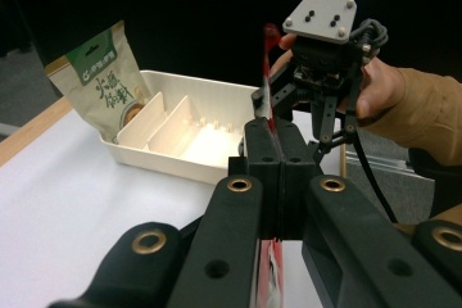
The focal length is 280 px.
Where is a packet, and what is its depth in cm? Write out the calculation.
Location: (94, 73)
Endpoints: (82, 44), (128, 121)
Size in pixels = √((128 − 82)² + (121 − 44)²) = 90 px
Physical size ≈ 12.1 cm
Depth = focal length × physical size / size in pixels = 280 × 12.1 / 90 = 37.6 cm
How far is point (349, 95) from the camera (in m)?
0.250
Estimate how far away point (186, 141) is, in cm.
47.2
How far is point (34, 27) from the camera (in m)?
1.119
